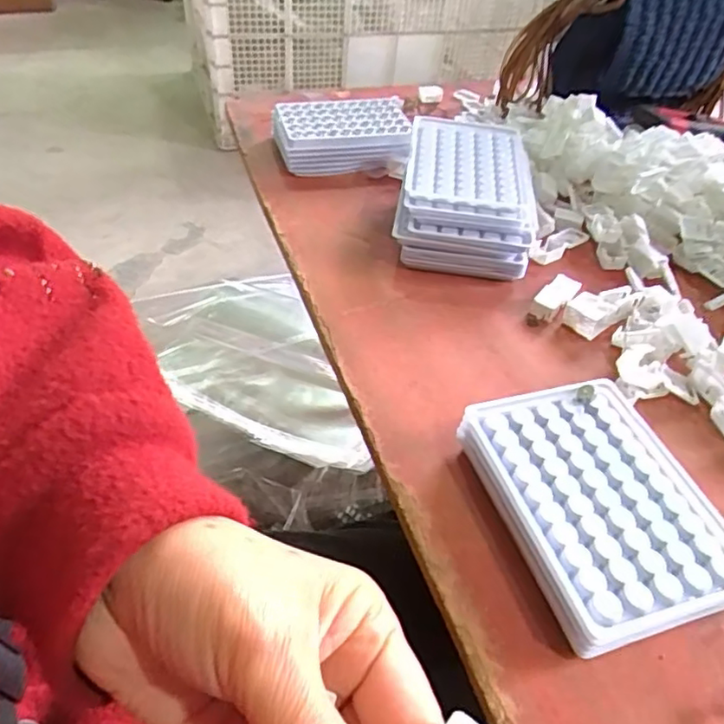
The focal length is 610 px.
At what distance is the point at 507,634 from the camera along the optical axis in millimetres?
272

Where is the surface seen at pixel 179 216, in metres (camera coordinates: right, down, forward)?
(-0.428, -0.341, 1.428)

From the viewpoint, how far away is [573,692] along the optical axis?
254mm

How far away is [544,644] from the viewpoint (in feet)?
0.88

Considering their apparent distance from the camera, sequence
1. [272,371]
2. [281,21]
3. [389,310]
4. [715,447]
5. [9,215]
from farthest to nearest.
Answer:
[281,21] → [272,371] → [389,310] → [715,447] → [9,215]

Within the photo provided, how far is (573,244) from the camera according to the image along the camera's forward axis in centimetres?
49.5

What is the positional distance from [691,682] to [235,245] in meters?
1.25

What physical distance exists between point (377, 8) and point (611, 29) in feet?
3.64

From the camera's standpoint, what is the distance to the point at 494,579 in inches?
11.49

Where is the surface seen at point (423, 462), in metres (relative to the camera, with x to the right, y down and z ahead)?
(0.034, 0.055, 0.334)

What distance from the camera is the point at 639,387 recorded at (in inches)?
14.67

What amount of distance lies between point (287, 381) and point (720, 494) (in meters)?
0.60

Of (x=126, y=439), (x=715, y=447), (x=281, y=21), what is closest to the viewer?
(x=126, y=439)

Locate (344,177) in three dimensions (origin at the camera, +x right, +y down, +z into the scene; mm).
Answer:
(-16, -170, 561)

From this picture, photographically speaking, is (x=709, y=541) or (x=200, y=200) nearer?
(x=709, y=541)

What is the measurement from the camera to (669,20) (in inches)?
22.32

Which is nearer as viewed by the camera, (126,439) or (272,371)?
(126,439)

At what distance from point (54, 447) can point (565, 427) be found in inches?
9.78

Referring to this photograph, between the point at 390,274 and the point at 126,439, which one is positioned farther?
the point at 390,274

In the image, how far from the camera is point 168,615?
0.531ft

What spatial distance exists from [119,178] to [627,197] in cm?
130.8

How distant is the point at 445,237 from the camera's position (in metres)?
0.45

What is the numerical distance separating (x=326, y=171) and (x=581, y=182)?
22.8 cm
